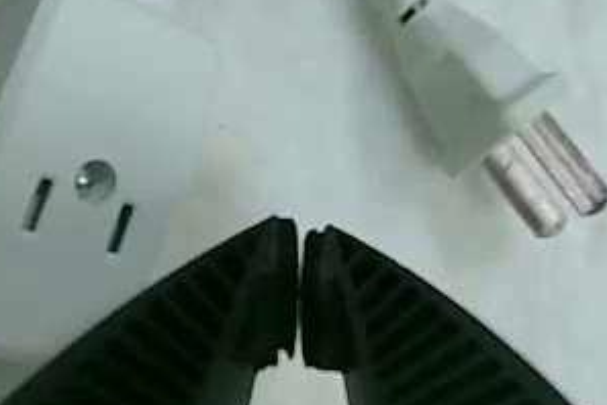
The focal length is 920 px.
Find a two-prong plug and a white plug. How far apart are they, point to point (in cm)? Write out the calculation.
Two-prong plug: at (485, 101), depth ≈ 12.5 cm
White plug: at (72, 131), depth ≈ 11.5 cm
Offset in the image plane ≈ 5.3 cm
Depth offset = 12.5 − 11.5 = 1.0 cm
Straight-line distance = √(offset in the image plane² + depth offset²) = √(5.3² + 1.0²) = 5.4 cm
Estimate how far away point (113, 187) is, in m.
0.118
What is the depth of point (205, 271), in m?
0.115
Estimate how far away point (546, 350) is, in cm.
14.8
